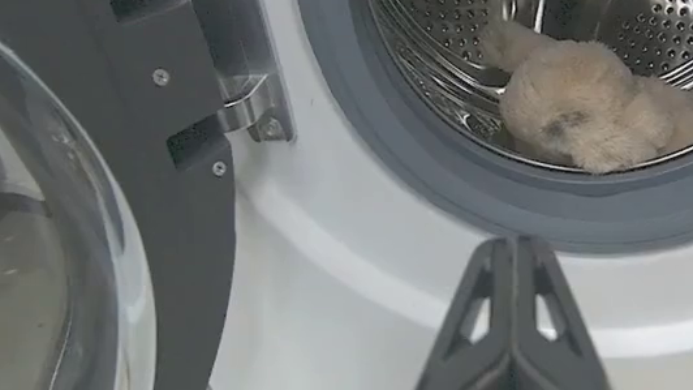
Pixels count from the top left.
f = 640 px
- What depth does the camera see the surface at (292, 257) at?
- 17.5 in
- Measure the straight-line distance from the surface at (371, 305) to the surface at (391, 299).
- 0.5 in
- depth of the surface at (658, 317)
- 16.3 in
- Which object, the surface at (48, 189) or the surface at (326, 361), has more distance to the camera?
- the surface at (326, 361)
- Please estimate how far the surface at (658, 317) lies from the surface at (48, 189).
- 14.3 in
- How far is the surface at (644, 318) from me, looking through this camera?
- 16.5 in
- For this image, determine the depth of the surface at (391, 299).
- 17.8 in
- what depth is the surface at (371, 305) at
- 17.8 in
